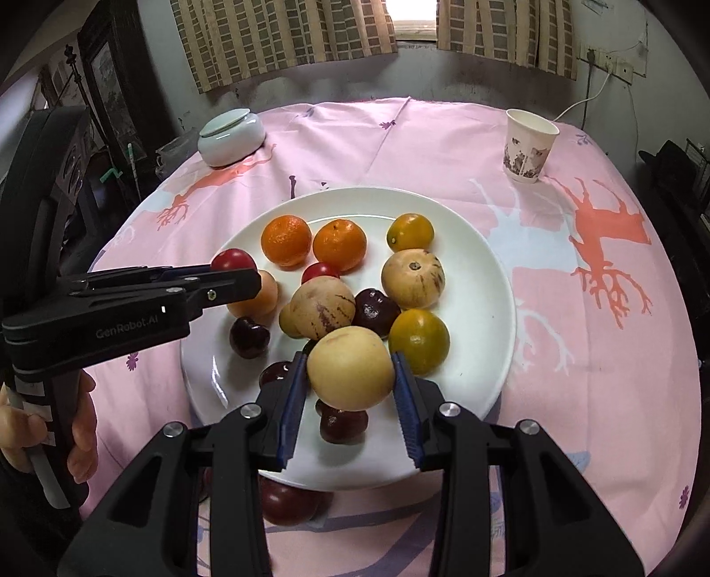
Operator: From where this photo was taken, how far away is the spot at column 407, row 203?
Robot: Approx. 24.5 cm
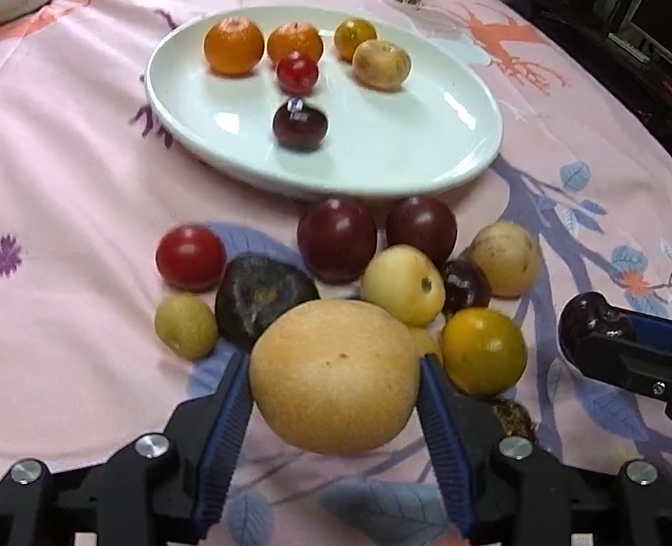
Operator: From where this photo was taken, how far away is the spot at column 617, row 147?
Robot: Approx. 36.2 cm
